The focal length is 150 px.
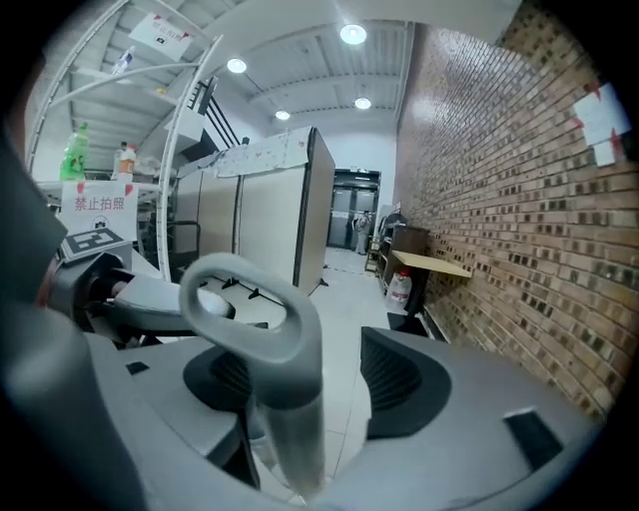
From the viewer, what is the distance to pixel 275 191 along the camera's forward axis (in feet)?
4.467

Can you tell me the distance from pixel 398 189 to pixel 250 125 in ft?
17.615

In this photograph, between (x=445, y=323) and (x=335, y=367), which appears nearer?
(x=335, y=367)

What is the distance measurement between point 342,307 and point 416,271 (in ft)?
3.220

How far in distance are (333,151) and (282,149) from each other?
17.072 feet

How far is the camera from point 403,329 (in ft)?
4.036

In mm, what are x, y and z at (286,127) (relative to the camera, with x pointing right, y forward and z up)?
(-1274, 5560, 5698)

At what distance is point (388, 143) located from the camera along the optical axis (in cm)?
461.2

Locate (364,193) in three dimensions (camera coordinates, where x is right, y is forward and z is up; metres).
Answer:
(1.907, 5.300, 2.278)

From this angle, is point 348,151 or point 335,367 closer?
point 335,367

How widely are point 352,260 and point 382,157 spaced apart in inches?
165.17

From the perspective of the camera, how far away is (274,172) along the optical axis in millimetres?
1339

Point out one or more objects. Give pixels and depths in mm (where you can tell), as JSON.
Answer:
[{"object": "tall cabinet", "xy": [280, 199], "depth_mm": 1347}, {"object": "grey handle", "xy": [250, 320]}]

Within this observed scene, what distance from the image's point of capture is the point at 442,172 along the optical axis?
1.428 metres

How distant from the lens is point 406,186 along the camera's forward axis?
10.439 feet

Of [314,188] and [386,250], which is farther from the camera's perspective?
[386,250]

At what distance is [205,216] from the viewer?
6.064ft

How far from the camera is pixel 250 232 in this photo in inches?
61.83
